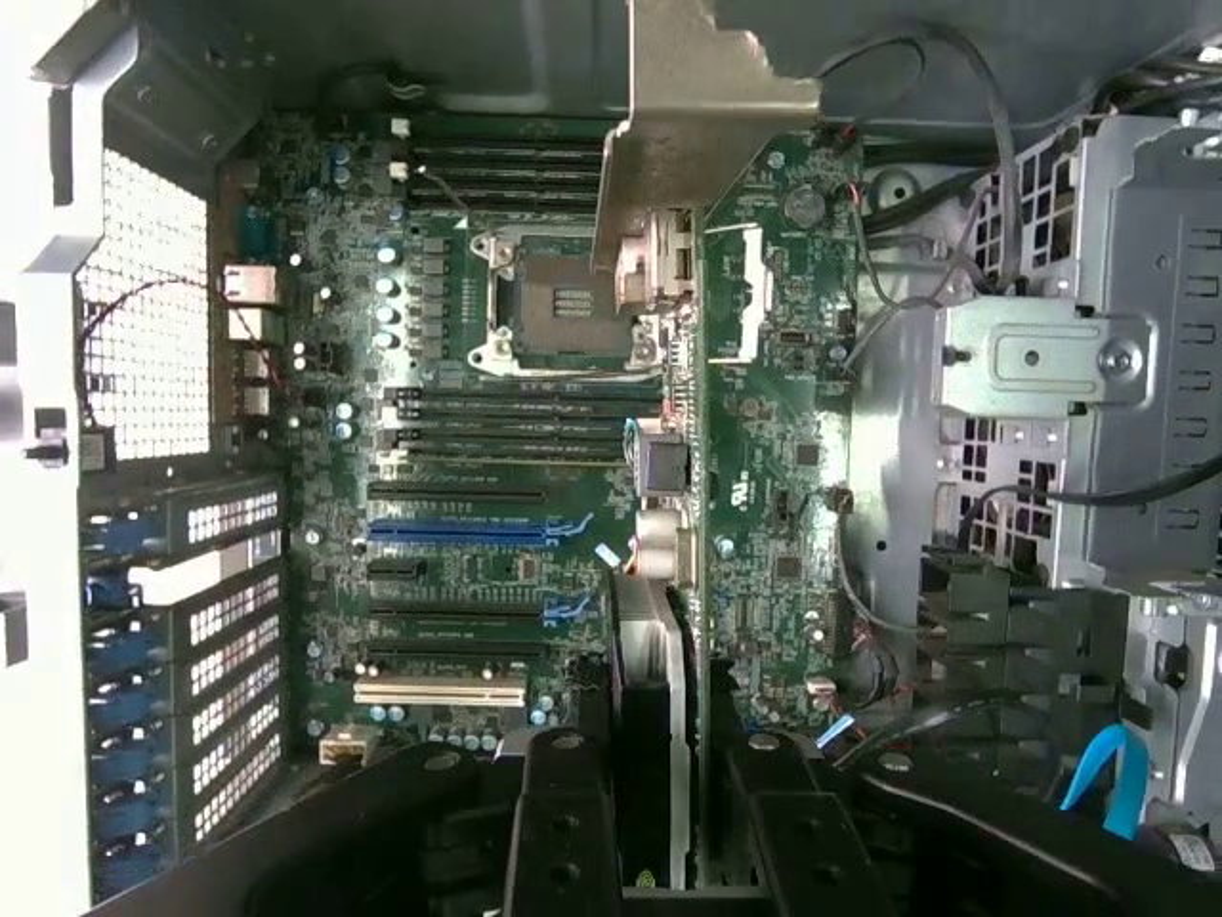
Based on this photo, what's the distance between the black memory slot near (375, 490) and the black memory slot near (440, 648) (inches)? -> approximately 3.5 inches
